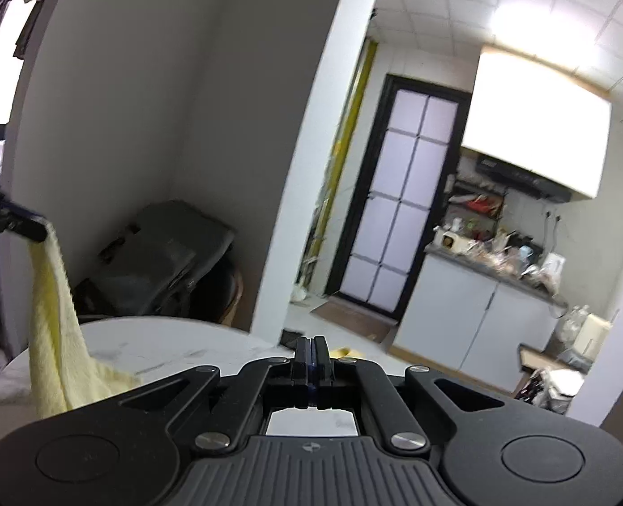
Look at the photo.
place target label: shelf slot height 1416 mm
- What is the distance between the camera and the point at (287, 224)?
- 1040 mm
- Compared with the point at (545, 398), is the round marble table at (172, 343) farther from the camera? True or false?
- False
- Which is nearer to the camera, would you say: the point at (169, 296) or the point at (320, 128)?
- The point at (169, 296)
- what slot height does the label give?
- 1416 mm
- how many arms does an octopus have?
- An octopus has eight arms.
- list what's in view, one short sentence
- There's a black gripper, a yellow cloth, a round white table, a grey bag, a dark-framed door, a floor mat and kitchen cabinets with a cluttered counter.
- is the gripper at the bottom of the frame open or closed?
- Looks closed
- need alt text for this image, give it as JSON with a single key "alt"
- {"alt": "Tilted view over a black gripper of a round white table with a yellow cloth, with a kitchen area and a dark-framed door behind"}
